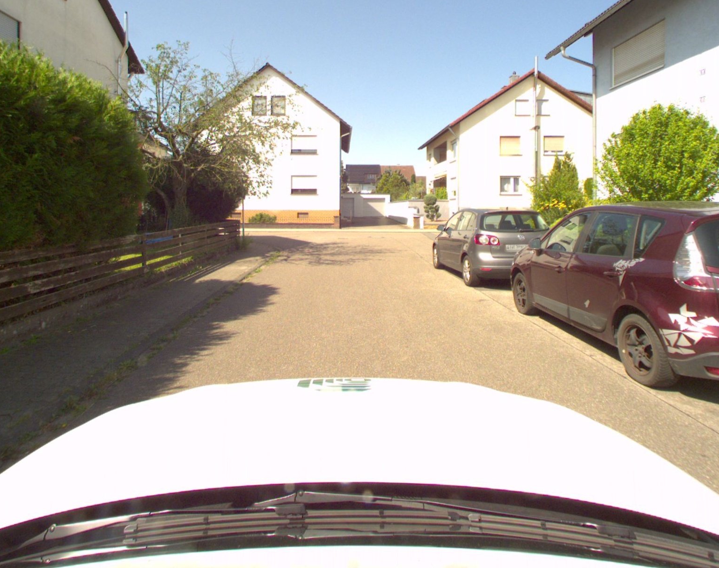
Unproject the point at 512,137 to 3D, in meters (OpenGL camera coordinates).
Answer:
(10.47, 10.05, -30.91)

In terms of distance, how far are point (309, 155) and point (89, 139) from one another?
86.1ft

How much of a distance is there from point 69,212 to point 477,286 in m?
7.17

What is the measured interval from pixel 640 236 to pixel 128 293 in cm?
746

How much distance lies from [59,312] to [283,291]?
12.1 ft

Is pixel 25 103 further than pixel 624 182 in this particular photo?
No

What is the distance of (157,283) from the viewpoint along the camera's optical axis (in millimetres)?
9065

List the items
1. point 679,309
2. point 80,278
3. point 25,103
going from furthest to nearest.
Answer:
point 80,278, point 25,103, point 679,309

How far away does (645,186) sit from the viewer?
837 centimetres

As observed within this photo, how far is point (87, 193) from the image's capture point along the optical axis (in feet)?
18.9

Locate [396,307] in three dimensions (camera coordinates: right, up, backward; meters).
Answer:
(0.54, -0.32, -7.11)

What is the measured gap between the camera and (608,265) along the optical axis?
4.72 meters

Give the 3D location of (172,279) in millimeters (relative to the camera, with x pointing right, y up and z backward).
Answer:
(-4041, 112, -9590)

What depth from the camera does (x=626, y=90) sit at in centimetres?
1373

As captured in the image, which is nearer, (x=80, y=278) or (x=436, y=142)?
(x=80, y=278)

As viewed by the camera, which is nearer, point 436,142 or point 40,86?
point 40,86

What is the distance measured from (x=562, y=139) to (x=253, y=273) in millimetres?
28091

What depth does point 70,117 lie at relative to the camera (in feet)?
16.9

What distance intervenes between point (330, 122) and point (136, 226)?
25.2m

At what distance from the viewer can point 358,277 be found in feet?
32.5

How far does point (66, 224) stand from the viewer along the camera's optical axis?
5661 mm

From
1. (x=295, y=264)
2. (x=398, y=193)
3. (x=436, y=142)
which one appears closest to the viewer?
(x=295, y=264)

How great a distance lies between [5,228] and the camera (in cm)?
468
